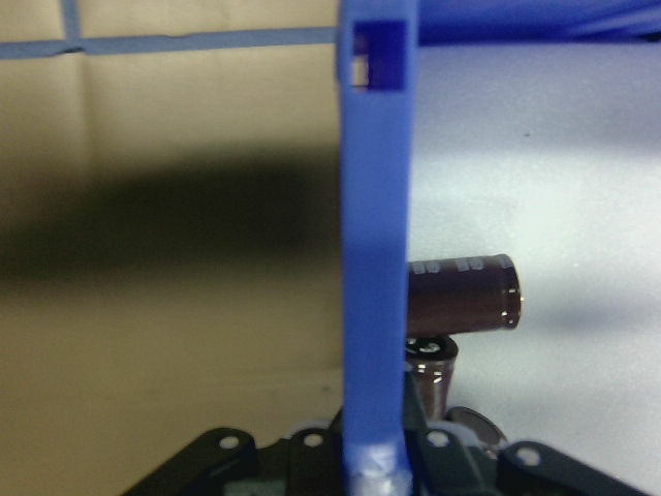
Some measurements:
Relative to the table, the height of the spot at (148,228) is 0 centimeters.
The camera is 32 centimeters above the table.
